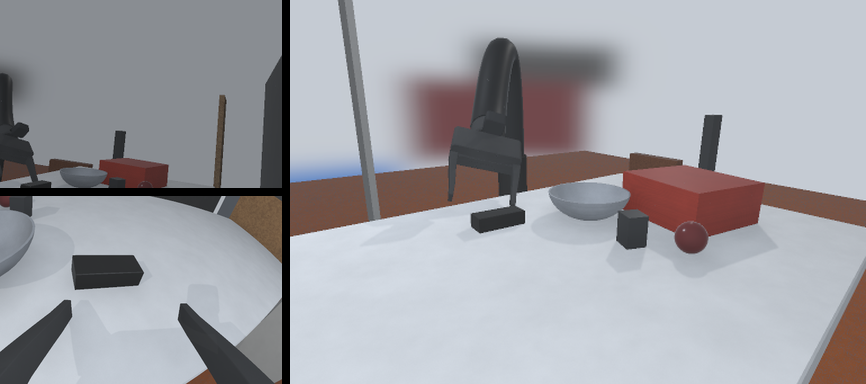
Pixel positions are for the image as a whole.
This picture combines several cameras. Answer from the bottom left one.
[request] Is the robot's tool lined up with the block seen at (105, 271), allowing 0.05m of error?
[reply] Yep
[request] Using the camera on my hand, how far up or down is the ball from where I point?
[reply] To bring the jaws onto the ball vertically in the wrist view, the gripper should travel 0.160m up.
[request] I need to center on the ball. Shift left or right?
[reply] To reach the ball, the hand has to go left.
